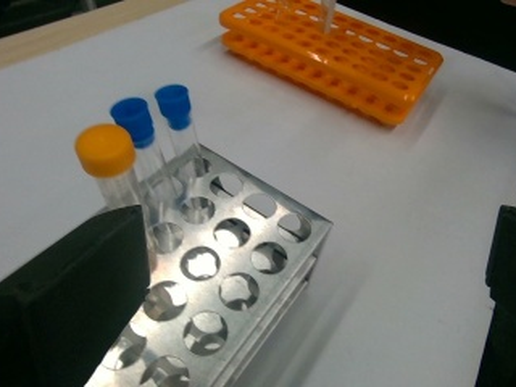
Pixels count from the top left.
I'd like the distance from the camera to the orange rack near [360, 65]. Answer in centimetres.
36.6 centimetres
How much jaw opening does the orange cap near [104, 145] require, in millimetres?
19 millimetres
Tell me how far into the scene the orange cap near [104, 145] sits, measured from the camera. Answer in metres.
0.136 metres
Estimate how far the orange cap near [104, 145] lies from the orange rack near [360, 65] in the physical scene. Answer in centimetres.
29.8 centimetres
